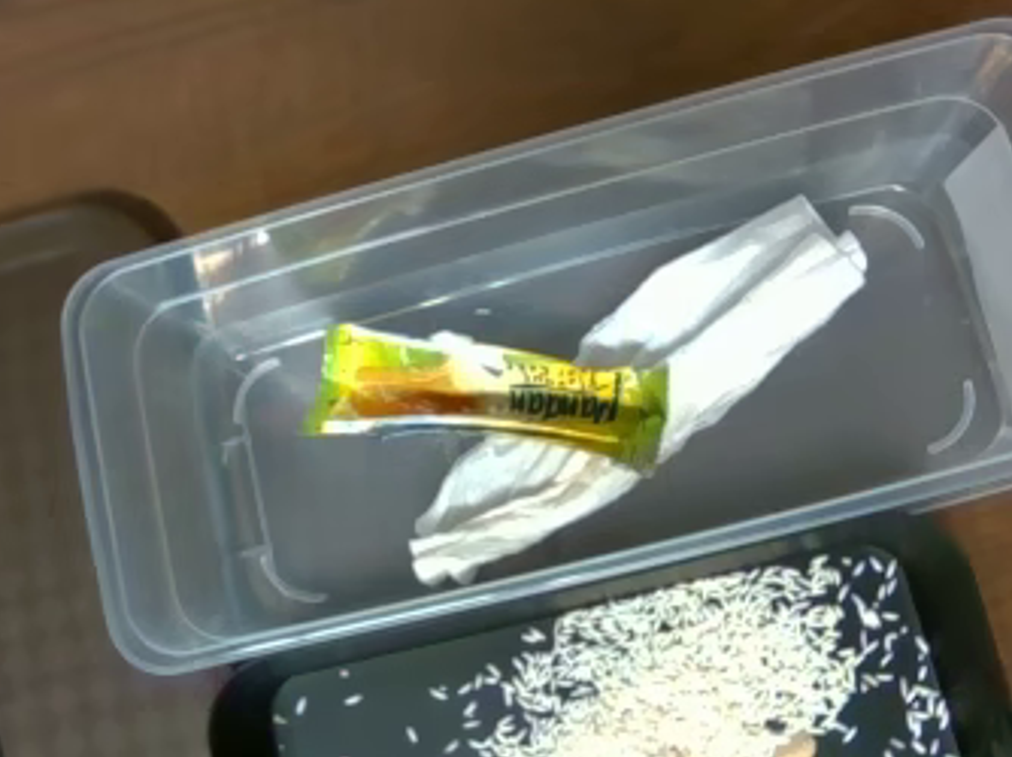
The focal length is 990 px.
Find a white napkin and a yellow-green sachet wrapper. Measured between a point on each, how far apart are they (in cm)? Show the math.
White napkin: at (722, 310), depth ≈ 36.5 cm
Yellow-green sachet wrapper: at (407, 386), depth ≈ 37.1 cm
Gap across the image ≈ 12.0 cm
Depth gap = 37.1 - 36.5 = 0.6 cm
Distance = √(gap across the image² + depth gap²) = √(12.0² + 0.6²) = 12.0 cm
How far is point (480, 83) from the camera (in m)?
0.419
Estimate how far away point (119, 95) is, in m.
0.442
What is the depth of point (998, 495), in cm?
36.3
